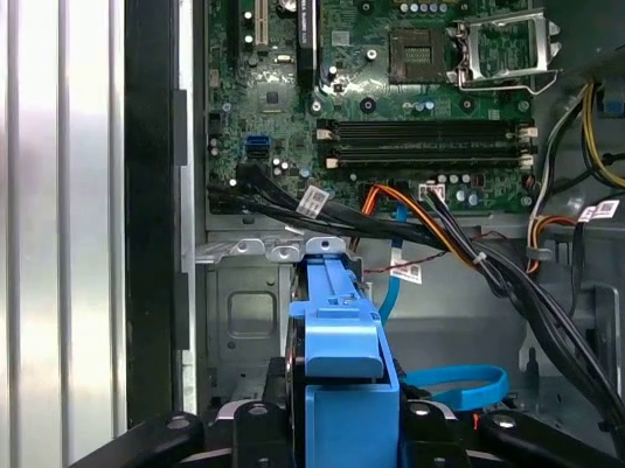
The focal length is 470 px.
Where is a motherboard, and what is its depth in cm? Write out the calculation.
Position in the image: (365, 64)
Opposite edges: (209, 64), (543, 64)
Apparent size = 543 - 209 = 334 px
Actual size: about 24.2 cm
Distance from the camera = focal length * actual size / apparent size = 470 * 24.2 / 334 = 34.1 cm
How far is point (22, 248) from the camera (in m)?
0.361
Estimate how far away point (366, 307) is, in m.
0.133
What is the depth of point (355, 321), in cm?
12.1
